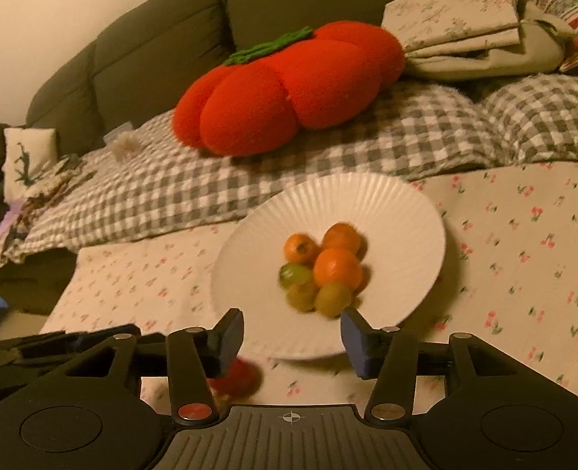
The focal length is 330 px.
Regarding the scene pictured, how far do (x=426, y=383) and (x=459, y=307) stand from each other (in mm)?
68

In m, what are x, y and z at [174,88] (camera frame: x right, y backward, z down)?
(-0.346, -0.879, -0.438)

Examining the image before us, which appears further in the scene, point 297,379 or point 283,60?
point 283,60

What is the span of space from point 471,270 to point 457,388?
221 millimetres

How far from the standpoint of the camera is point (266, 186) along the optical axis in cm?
40.8

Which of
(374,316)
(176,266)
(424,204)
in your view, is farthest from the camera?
(176,266)

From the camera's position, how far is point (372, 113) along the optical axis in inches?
15.91

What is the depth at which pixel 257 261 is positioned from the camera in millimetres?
330

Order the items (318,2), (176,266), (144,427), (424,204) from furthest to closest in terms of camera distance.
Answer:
(318,2) > (176,266) > (424,204) > (144,427)

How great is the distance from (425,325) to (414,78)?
16.61 inches

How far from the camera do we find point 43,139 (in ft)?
3.313

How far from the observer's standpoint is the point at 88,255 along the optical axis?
51.8cm

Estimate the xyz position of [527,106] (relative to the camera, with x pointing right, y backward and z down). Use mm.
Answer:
(305, -318, -166)

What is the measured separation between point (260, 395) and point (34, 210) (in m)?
0.961

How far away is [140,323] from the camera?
356 millimetres

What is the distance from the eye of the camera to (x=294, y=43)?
0.398 metres

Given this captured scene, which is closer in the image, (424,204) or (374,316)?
(374,316)

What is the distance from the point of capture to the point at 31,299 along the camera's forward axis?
3.000 feet

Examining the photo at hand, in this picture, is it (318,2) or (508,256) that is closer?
(508,256)

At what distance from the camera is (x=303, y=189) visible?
1.198ft

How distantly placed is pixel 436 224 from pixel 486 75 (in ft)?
1.085

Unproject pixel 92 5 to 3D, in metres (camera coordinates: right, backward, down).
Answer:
(-0.801, -0.917, -0.931)

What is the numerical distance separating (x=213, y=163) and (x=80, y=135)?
0.942m
